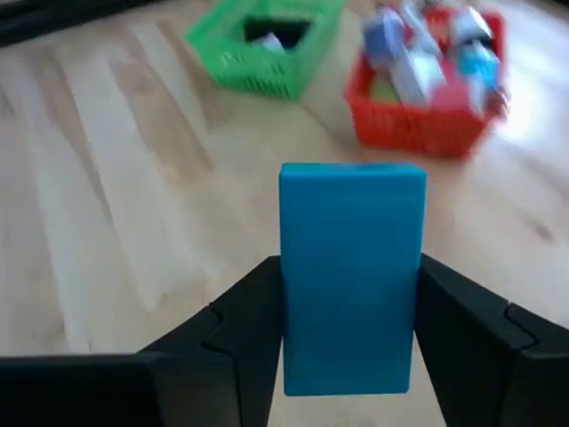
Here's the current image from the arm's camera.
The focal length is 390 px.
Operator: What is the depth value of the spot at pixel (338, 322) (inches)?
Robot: 4
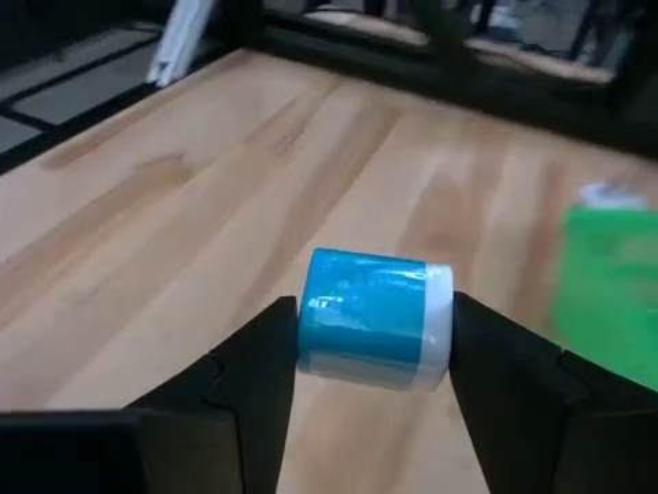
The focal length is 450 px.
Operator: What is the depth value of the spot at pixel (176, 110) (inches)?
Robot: 14
